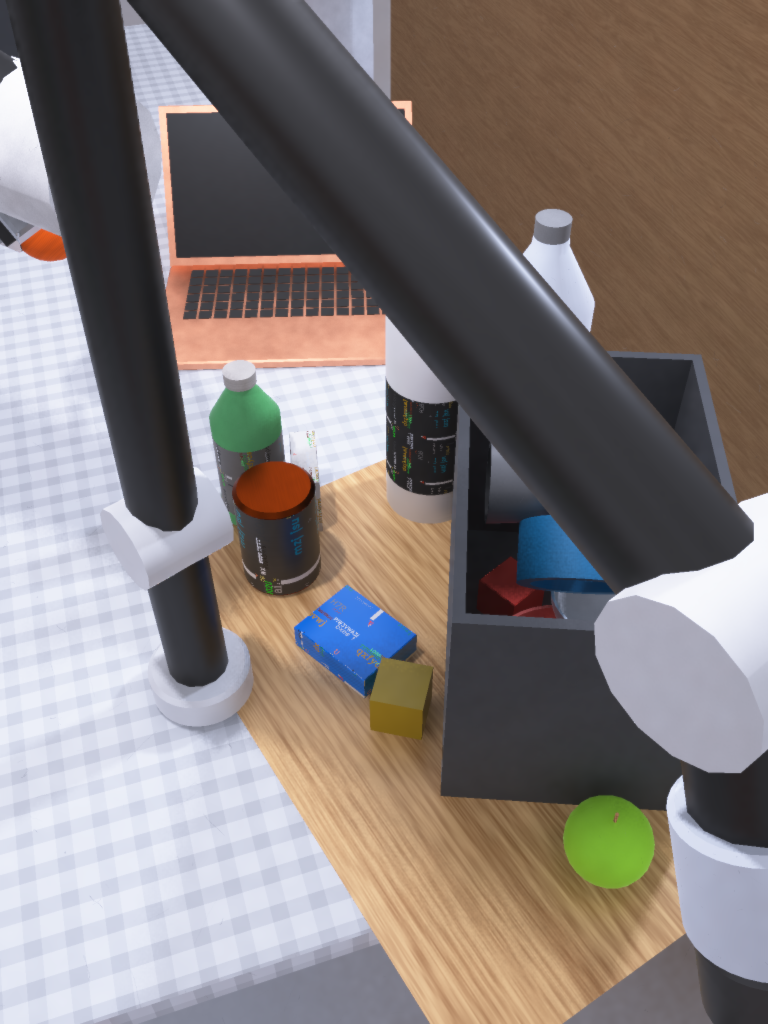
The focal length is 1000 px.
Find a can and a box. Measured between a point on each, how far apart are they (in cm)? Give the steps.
Can: at (277, 527), depth: about 87.5 cm
Box: at (354, 638), depth: about 87.6 cm
Offset in the image plane: about 11.8 cm
Depth offset = 87.6 - 87.5 = 0.1 cm
Total distance = sqrt(offset in the image plane^2 + depth offset^2) = sqrt(11.8^2 + 0.1^2) = 11.8 cm
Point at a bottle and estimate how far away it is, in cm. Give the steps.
Location: (243, 428)
Edge pixels: (214, 446), (282, 435)
Span in pixels = sqrt((282 - 214)^2 + (446 - 435)^2) = 69 px
True span: about 6.4 cm
Distance from the camera = focal length * true span / span in pixels = 1000 * 6.4 / 69 = 92.8 cm
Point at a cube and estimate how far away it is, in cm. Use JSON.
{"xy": [505, 592], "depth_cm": 88.7}
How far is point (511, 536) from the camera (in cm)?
99.3
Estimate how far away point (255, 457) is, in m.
0.939
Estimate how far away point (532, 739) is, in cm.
73.0
